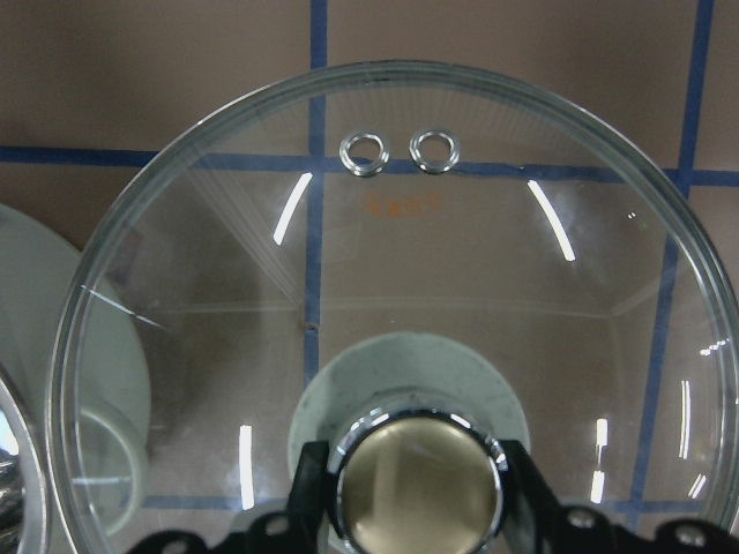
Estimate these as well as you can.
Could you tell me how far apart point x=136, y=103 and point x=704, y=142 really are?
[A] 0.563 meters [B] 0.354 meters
B
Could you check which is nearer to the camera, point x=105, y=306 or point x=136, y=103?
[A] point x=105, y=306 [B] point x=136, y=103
A
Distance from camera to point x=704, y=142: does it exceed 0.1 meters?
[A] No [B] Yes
B
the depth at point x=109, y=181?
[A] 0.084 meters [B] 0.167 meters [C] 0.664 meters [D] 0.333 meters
D
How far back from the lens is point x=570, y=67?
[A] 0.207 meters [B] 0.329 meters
B
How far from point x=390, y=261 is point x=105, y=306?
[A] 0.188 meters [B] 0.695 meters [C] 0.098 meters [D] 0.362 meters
A
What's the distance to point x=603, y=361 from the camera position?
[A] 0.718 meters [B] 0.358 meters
B
